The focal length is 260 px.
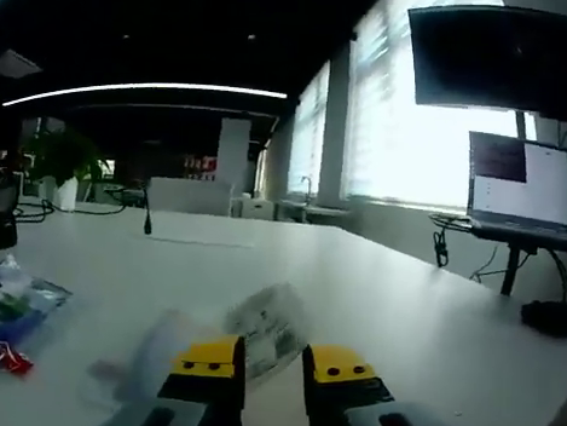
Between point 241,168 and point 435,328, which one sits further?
point 241,168

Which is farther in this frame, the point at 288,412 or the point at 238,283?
the point at 238,283

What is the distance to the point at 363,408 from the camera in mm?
53

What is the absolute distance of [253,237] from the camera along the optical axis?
0.673m

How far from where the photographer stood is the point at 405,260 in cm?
56.5

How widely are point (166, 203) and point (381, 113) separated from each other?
62.85 inches

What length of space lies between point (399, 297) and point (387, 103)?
1726mm

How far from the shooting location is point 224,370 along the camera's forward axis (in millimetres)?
74

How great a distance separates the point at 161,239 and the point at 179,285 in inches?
10.64

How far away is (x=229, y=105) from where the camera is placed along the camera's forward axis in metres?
4.453

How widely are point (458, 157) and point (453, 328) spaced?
3.622ft

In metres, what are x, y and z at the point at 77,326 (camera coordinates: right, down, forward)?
(-0.179, 0.098, 0.152)

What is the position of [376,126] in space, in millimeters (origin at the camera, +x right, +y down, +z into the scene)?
(713, -664, 1796)

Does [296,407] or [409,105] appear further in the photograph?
[409,105]

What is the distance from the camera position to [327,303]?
298 millimetres

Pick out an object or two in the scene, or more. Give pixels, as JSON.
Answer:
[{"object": "blurred clear packet", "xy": [256, 335]}]

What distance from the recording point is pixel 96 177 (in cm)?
81.0

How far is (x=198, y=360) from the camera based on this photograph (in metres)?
0.080
